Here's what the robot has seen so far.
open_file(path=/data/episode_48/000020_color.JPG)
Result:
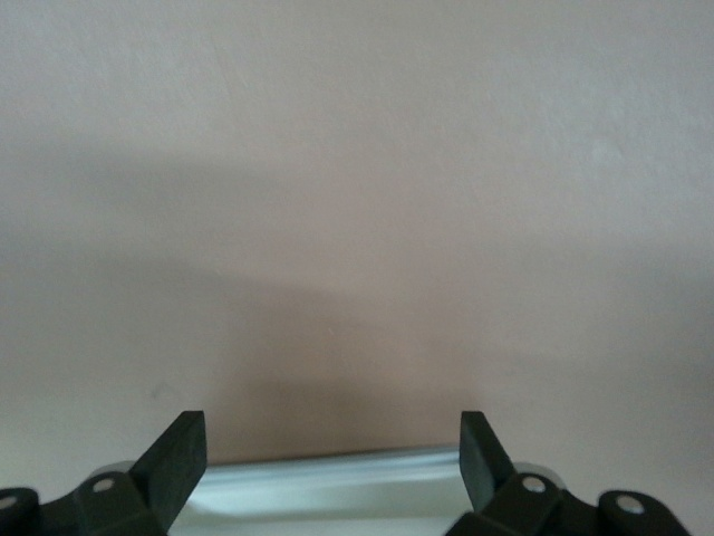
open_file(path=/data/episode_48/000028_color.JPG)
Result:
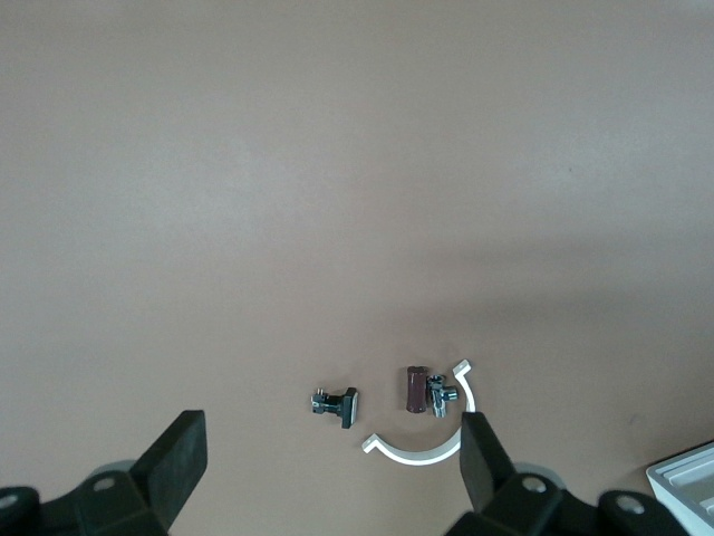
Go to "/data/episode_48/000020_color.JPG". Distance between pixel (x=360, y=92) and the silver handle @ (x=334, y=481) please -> About 0.298 m
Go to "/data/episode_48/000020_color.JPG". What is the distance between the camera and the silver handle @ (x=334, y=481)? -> About 0.349 m
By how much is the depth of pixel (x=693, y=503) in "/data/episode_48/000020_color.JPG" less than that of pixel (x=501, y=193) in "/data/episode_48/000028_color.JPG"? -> 0.236 m
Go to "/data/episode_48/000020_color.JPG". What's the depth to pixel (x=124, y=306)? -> About 0.342 m
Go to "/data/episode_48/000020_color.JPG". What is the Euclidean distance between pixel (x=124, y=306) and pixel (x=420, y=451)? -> About 0.267 m
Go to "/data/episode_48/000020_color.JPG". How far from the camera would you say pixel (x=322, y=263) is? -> About 0.325 m
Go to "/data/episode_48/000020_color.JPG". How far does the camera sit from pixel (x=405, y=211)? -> About 0.311 m
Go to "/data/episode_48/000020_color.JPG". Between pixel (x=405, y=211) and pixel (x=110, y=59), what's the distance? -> About 0.227 m
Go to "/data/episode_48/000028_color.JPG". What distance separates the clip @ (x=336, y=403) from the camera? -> About 0.626 m
